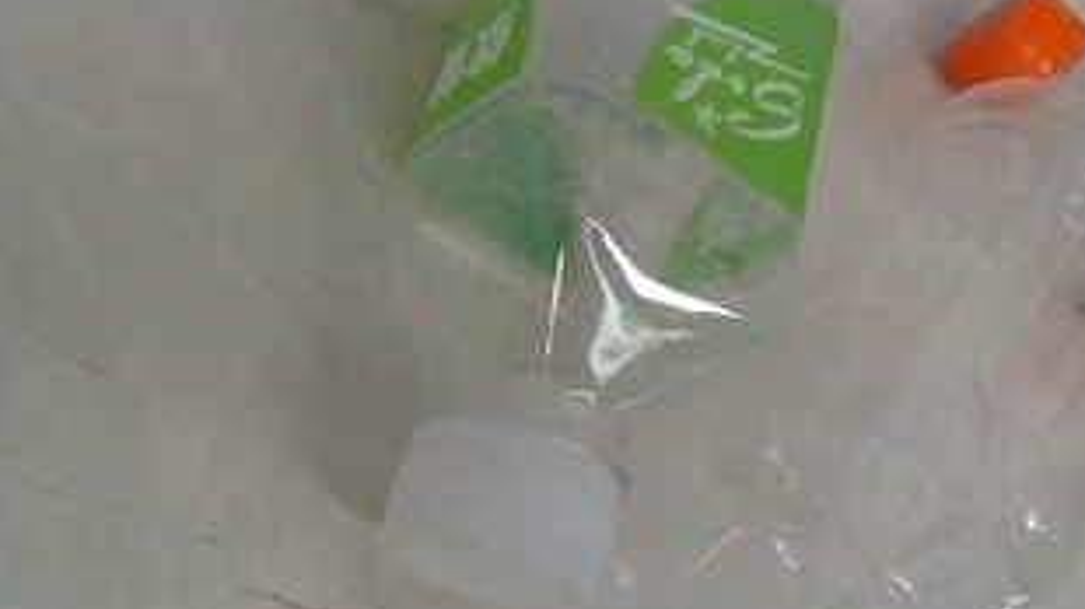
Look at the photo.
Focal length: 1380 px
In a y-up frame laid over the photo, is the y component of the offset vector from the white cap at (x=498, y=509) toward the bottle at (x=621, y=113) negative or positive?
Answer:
Positive.
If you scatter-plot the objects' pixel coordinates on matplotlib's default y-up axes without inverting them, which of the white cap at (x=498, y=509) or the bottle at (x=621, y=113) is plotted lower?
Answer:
The bottle.
